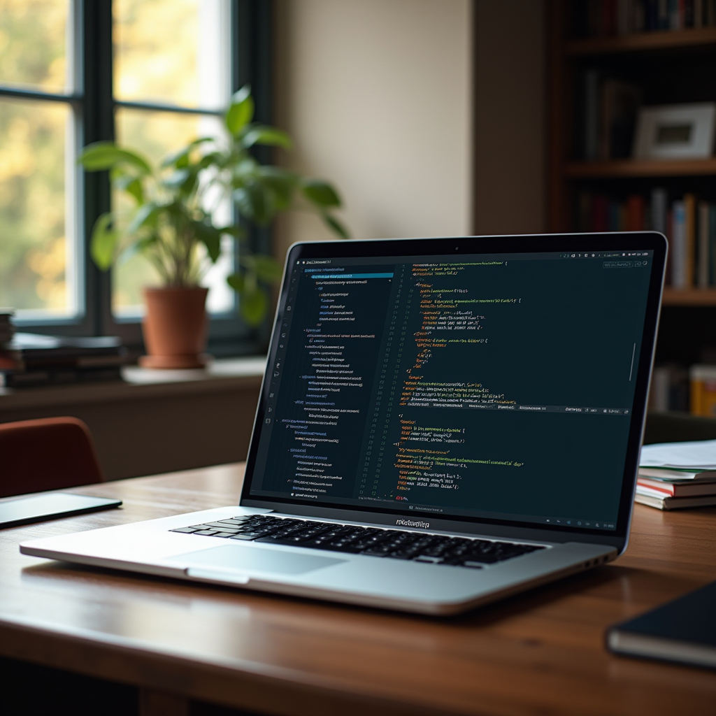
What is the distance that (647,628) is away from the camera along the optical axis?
2.24 ft

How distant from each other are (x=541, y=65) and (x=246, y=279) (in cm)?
121

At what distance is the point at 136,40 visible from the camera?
3102mm

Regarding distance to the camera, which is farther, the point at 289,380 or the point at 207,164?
the point at 207,164

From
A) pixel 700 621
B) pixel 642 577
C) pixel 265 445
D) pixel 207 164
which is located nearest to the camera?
pixel 700 621

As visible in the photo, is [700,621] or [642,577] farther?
[642,577]

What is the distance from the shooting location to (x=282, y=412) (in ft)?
3.63

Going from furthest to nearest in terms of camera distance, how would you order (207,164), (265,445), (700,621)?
1. (207,164)
2. (265,445)
3. (700,621)

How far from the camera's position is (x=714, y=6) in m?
3.22

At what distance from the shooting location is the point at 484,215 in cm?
319

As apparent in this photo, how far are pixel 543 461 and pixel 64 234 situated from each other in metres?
2.30

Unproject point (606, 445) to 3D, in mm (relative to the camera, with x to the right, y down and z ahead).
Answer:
(218, 77, 920)

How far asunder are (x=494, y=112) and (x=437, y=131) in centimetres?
19

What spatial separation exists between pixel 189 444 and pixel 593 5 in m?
1.93

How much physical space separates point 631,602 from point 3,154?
7.87 ft

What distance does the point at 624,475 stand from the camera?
90cm

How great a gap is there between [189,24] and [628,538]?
2.72 m

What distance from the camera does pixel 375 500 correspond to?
3.31 ft

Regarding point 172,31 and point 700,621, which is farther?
point 172,31

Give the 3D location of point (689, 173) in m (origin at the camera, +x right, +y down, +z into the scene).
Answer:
(1.04, -0.58, 3.28)

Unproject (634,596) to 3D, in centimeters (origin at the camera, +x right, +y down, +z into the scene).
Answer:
(22, 19, 82)

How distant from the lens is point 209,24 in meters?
3.39

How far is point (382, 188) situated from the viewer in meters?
3.31
